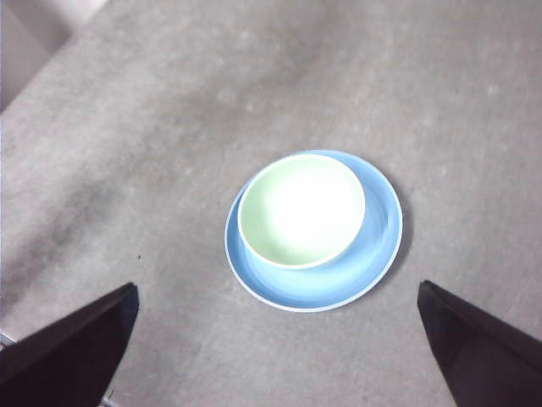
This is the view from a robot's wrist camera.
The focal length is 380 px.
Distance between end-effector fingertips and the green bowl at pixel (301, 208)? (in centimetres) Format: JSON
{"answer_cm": 33.2}
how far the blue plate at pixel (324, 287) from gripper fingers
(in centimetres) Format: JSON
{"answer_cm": 29.2}
